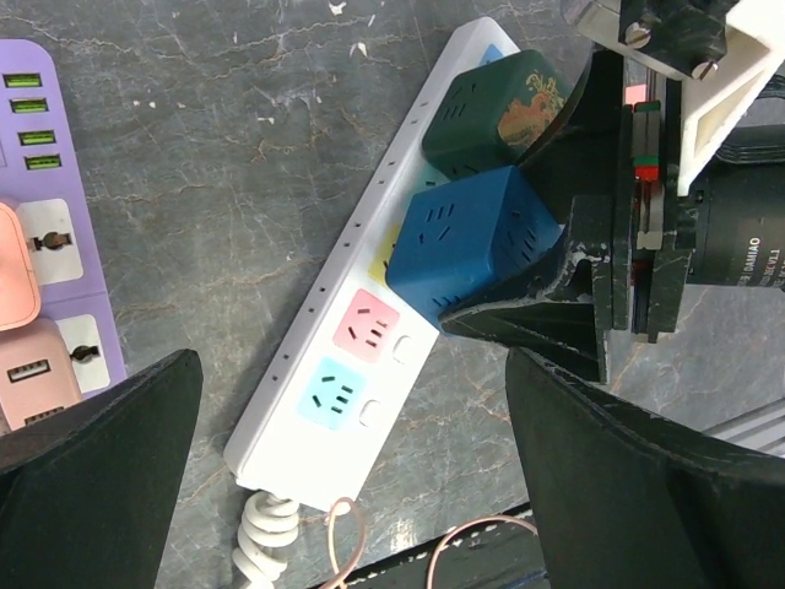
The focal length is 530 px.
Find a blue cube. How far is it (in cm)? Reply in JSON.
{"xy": [481, 230], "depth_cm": 23.0}
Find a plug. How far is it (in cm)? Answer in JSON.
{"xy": [26, 352], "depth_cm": 17.8}
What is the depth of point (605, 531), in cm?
9.0
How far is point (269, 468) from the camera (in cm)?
27.7
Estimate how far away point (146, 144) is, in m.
0.256
